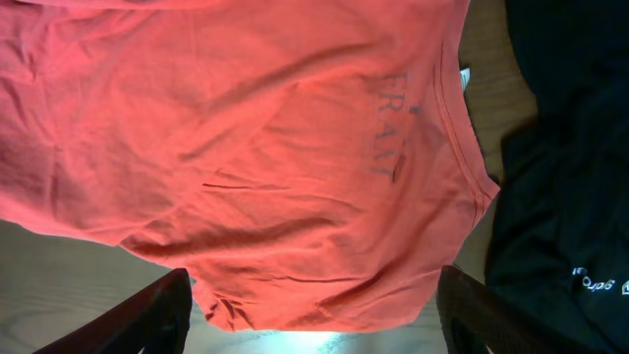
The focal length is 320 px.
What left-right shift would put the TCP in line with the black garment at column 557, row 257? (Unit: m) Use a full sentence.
The horizontal offset in the image from the tool tip to the black garment at column 557, row 257 is 0.221 meters to the right.

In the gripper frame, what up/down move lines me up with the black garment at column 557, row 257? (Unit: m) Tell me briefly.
Move 0.114 meters down.

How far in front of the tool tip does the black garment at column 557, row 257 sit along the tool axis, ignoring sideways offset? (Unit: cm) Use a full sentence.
To be level with the black garment at column 557, row 257, the gripper must still advance 15.8 centimeters.

